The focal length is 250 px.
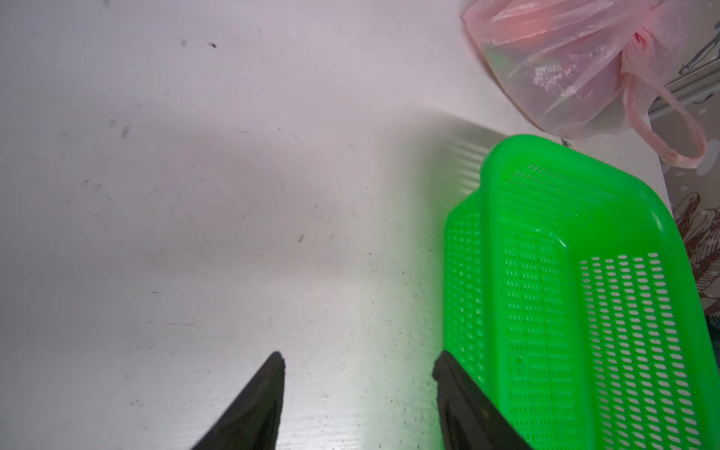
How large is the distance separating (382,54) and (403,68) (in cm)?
3.0

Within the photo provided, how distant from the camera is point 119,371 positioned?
0.170 meters

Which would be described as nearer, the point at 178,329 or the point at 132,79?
the point at 178,329

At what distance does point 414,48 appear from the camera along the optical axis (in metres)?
0.338

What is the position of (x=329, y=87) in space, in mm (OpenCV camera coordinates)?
(-32, -136, 278)

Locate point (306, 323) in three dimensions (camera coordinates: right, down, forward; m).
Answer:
(-0.044, 0.083, 0.216)

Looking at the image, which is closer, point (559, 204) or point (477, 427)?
point (477, 427)

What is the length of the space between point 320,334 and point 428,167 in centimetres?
20.8

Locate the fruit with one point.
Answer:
(520, 23)

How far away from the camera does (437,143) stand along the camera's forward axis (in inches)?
12.34

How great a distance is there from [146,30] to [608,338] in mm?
562

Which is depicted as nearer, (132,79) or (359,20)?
(132,79)

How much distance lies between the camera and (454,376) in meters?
0.076

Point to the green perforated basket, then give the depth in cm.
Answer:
[546, 149], 22.5 cm

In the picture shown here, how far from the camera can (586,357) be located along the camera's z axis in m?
0.303

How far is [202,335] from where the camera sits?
18.9cm

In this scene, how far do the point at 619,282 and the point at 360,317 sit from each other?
0.309 meters

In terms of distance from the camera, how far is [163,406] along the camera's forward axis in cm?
17.3

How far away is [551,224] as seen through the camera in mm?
329
